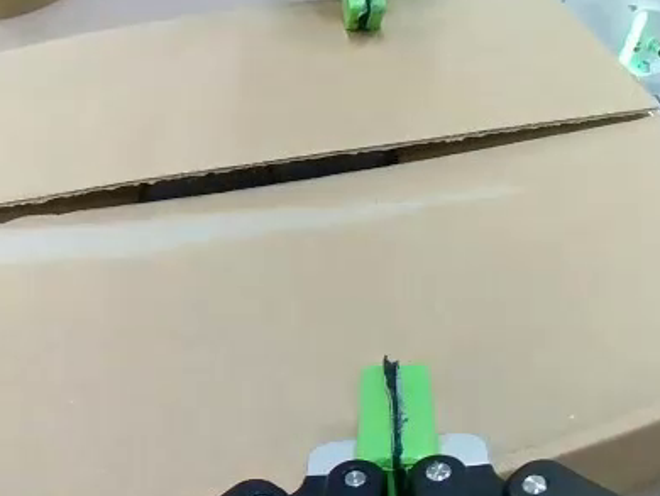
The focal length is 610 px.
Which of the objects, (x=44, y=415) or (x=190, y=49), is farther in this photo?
(x=190, y=49)

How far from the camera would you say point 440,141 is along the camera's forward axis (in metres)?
0.22

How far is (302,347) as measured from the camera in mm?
167

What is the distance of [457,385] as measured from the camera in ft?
0.52

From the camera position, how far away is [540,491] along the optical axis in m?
0.09

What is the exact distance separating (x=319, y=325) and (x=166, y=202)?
7.1 cm

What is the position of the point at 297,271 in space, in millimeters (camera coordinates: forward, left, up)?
(183, 10, -7)

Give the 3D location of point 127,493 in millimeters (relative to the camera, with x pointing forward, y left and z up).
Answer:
(141, 51, -62)

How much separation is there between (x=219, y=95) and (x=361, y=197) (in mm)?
79

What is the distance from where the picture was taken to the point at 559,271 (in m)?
0.18

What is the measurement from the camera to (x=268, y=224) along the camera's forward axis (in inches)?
7.69

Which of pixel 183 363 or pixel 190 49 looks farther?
pixel 190 49

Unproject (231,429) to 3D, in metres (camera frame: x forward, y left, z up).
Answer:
(0.152, 0.025, -0.047)

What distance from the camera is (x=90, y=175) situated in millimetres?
207

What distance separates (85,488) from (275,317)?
2.80 inches

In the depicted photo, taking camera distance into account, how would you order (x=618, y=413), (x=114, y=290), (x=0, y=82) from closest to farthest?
(x=618, y=413) < (x=114, y=290) < (x=0, y=82)

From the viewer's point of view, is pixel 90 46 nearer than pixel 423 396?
No

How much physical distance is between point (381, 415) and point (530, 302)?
0.231ft

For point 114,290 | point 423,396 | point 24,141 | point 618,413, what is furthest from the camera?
point 24,141

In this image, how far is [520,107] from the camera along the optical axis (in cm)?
22.8

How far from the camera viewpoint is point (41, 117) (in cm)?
23.1

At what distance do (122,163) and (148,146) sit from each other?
12 millimetres

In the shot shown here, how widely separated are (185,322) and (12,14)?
0.51m
